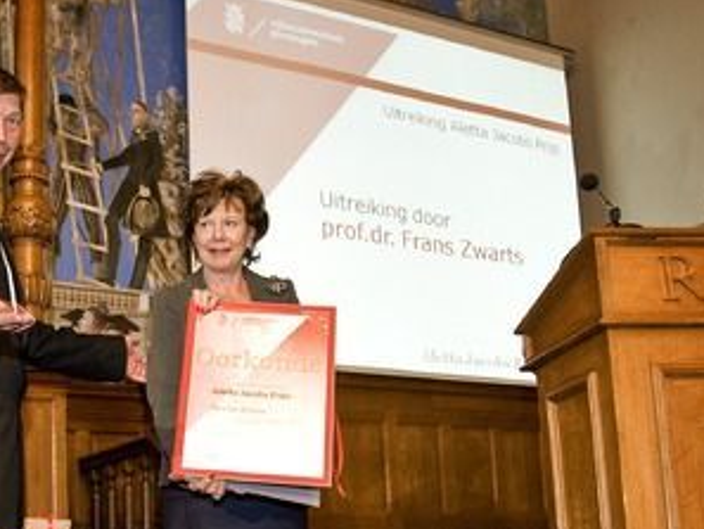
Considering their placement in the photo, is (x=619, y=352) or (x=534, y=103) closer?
(x=619, y=352)

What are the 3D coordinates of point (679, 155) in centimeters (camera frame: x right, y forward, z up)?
(178, 775, 59)

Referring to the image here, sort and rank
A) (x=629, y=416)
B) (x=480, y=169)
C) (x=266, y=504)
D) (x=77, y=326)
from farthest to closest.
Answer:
(x=480, y=169), (x=77, y=326), (x=266, y=504), (x=629, y=416)

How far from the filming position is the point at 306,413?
321 cm

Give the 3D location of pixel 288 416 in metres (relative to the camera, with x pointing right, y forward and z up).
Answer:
(-0.14, 3.19, -0.34)

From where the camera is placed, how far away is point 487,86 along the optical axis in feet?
25.4

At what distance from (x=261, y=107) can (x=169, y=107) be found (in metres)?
0.45

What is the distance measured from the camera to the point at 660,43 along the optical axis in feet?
25.9

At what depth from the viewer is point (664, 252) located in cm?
280

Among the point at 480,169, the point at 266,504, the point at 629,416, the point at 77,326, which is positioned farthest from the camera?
the point at 480,169

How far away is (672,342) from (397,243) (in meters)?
4.34

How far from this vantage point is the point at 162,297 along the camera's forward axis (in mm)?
3264

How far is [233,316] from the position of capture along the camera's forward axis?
3.19 m

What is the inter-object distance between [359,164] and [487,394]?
1314 mm

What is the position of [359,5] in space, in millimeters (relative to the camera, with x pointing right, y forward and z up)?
(37, 7360, 1351)

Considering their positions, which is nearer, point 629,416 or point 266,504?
point 629,416

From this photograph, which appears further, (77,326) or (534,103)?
(534,103)

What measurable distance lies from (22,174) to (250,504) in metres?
2.25

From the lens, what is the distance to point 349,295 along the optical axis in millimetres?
6802

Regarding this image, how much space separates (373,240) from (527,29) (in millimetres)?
2164

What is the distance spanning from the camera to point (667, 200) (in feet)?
25.6

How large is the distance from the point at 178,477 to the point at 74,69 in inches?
150

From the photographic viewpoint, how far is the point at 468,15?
8.14 meters
